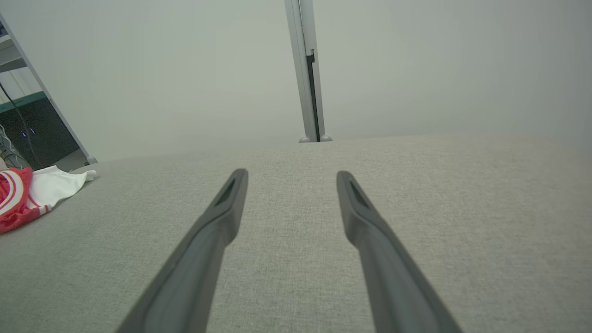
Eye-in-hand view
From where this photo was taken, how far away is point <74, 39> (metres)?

0.710 metres.

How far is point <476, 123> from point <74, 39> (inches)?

50.9 inches.

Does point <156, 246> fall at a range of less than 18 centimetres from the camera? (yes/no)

No.

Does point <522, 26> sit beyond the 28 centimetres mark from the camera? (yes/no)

Yes.

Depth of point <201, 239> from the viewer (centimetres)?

7.0 centimetres.

